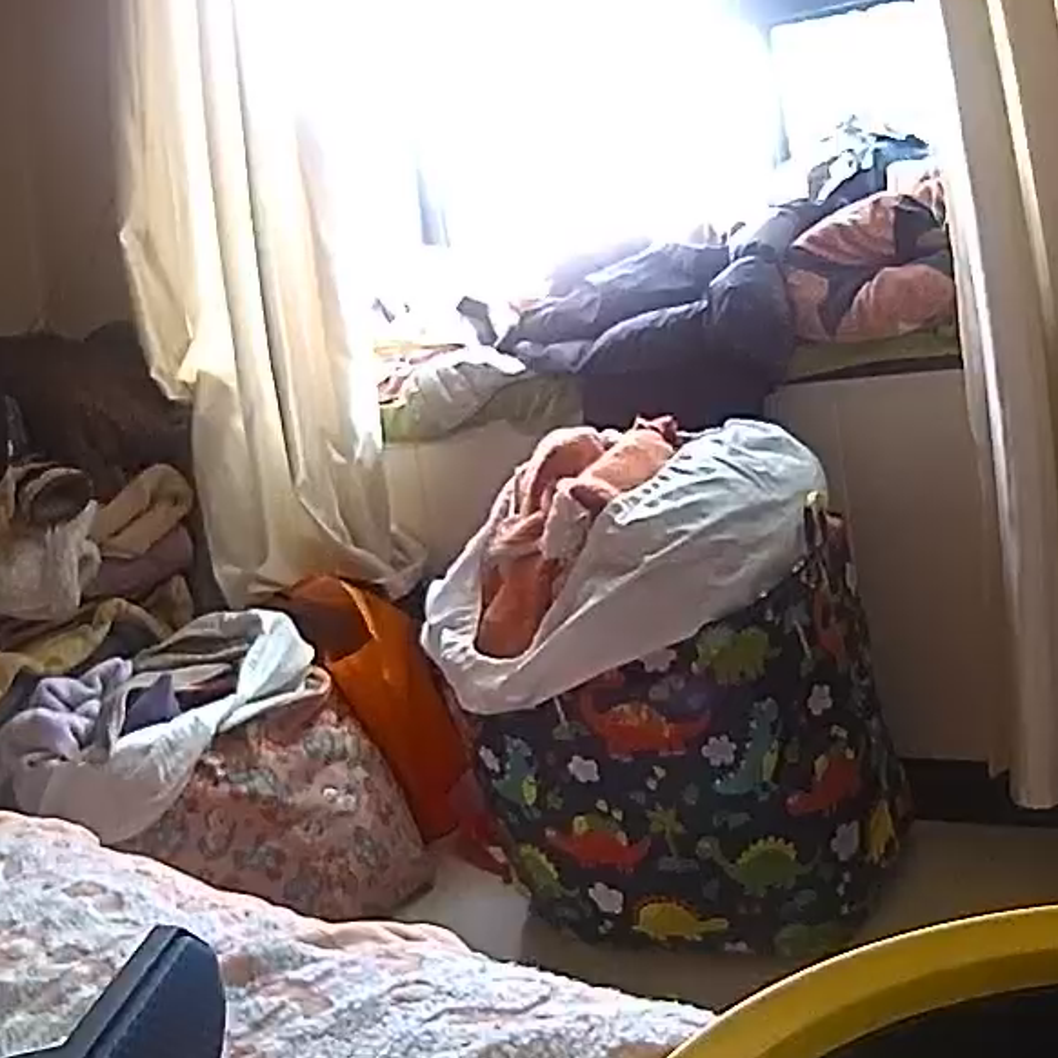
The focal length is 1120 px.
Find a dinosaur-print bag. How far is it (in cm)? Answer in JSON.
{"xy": [717, 791], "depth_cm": 120.5}
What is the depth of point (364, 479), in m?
1.821
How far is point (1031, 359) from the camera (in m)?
1.160
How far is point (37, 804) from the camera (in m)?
1.314
